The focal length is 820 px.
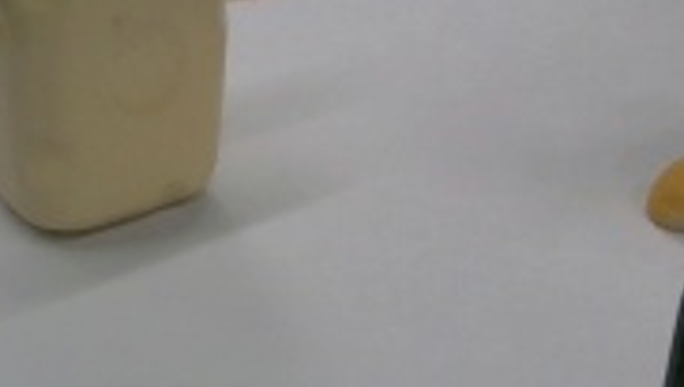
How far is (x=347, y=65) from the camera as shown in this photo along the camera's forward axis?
45.4 cm

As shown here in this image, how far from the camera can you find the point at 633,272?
0.32m

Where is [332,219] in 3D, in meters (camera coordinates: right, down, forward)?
(-0.005, 0.010, 0.319)

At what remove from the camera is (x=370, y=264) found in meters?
0.30

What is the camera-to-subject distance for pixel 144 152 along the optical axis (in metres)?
0.28

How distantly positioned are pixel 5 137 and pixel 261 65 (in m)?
0.20

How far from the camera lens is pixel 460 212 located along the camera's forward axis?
1.106 feet

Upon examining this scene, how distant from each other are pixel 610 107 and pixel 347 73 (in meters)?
0.13

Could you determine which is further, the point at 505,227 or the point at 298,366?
the point at 505,227

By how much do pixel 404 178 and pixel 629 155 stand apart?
0.11 m

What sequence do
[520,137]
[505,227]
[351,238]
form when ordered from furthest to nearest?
[520,137] > [505,227] > [351,238]

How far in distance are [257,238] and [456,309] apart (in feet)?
0.25

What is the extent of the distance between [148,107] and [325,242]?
8.2 cm

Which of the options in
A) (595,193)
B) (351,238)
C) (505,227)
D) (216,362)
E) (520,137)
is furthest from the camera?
(520,137)

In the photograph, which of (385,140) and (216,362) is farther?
(385,140)

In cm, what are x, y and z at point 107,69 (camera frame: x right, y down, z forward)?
(-7.5, -3.9, 25.4)

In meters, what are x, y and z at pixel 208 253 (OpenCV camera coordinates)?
(-0.048, 0.021, 0.288)

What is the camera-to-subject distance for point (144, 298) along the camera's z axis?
26.2cm

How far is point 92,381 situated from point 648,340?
180 mm

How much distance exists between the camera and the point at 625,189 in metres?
0.37

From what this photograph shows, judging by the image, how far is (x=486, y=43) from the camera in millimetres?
508

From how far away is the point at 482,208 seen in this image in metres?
0.34

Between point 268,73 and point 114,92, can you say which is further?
point 268,73
